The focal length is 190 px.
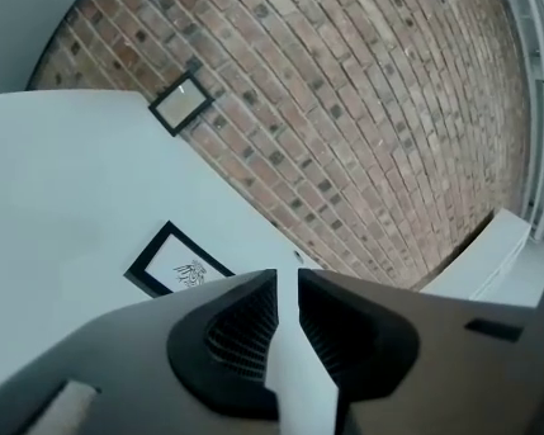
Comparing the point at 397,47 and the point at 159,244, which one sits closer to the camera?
the point at 159,244

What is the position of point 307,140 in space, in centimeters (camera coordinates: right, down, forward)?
(10.4, -22.5, 52.0)

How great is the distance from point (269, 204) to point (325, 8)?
0.615m

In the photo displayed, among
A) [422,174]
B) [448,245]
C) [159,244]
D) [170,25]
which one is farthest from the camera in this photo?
[448,245]

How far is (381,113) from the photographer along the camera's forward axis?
48.9 cm

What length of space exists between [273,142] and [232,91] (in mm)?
180

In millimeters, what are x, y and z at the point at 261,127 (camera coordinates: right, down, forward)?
(-30, -247, 487)

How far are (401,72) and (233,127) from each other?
1.833 feet

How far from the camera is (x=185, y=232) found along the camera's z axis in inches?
11.85

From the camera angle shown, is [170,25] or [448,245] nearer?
[170,25]

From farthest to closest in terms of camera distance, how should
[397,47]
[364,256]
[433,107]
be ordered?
[364,256] → [433,107] → [397,47]

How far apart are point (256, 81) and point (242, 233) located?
15.41 inches

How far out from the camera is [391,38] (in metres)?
0.354

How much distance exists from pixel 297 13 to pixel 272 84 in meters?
0.211

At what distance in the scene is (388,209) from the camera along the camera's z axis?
71.1cm

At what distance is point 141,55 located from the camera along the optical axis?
0.337 metres

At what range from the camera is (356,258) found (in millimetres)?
840

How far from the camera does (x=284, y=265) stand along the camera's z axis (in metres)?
0.532

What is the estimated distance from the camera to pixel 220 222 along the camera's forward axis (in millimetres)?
404

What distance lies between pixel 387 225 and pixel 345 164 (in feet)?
1.249

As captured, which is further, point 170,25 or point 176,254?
point 170,25

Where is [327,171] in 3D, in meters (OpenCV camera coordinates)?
(0.180, -0.144, 0.586)

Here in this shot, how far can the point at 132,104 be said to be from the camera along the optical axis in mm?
343
